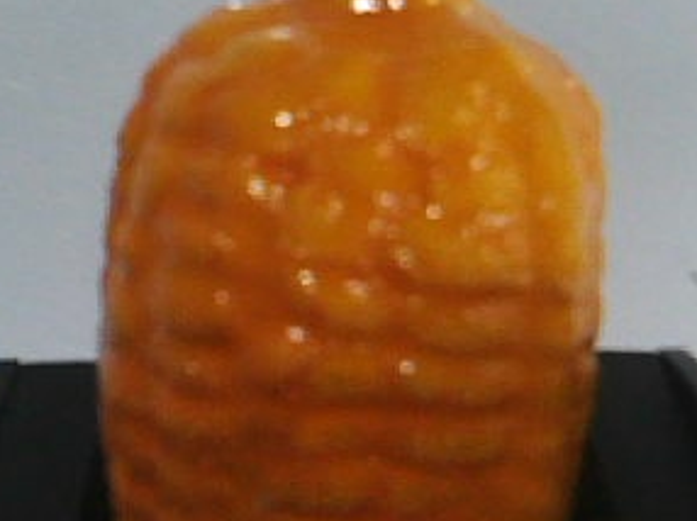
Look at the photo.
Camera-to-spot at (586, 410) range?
102 millimeters.
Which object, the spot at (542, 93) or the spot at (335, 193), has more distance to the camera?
The spot at (542, 93).
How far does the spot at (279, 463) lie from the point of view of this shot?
88 millimeters.
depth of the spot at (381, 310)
86 millimeters.
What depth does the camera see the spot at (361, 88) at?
88 millimeters.
